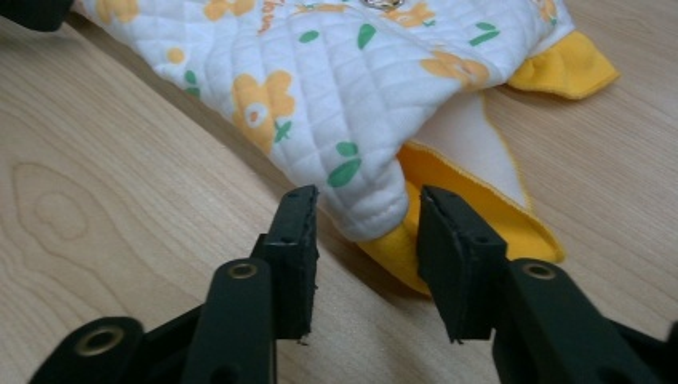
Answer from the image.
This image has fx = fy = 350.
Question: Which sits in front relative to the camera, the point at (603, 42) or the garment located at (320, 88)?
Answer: The garment located at (320, 88).

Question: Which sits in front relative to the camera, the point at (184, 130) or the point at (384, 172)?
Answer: The point at (384, 172).

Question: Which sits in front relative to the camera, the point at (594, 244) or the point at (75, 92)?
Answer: The point at (594, 244).

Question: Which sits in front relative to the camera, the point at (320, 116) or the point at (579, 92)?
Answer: The point at (320, 116).

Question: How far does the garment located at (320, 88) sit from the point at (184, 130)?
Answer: 6.6 cm.

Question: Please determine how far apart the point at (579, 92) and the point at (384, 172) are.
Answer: 13.1 cm.

